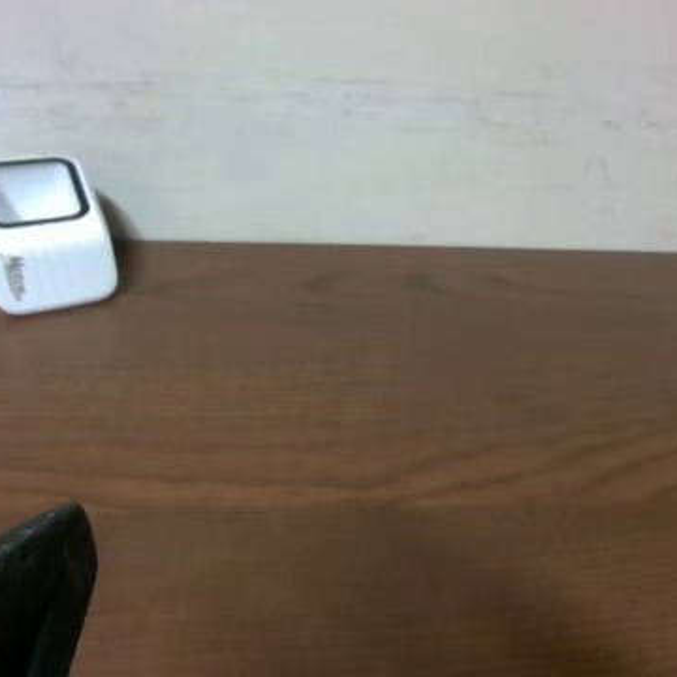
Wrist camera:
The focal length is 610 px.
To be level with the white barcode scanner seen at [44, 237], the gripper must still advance 359 mm.
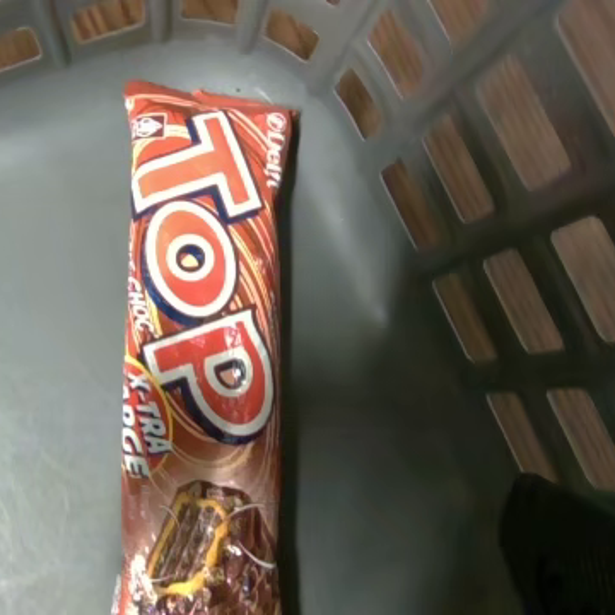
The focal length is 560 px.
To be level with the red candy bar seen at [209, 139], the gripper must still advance 94 mm.
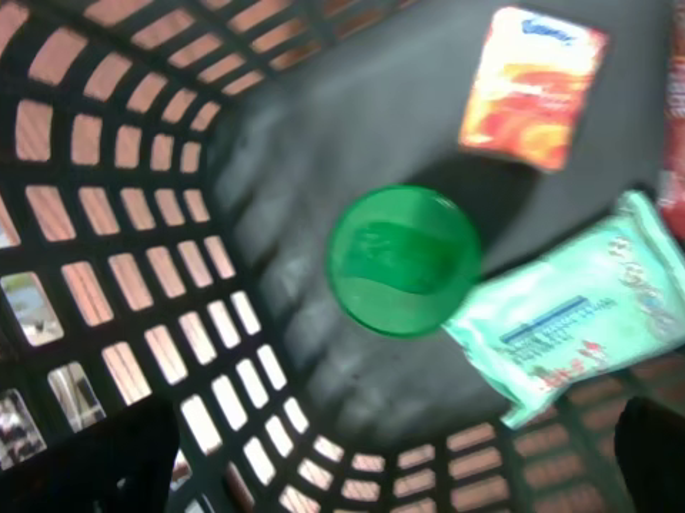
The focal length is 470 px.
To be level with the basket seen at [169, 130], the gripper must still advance 177 mm.
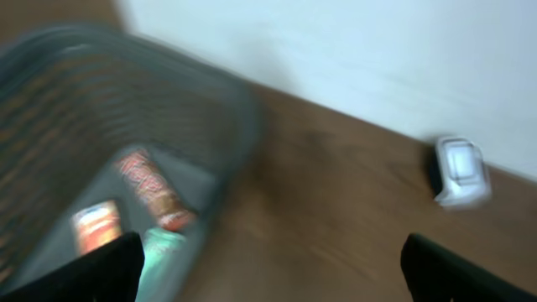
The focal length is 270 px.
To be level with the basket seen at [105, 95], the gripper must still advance 311 mm.
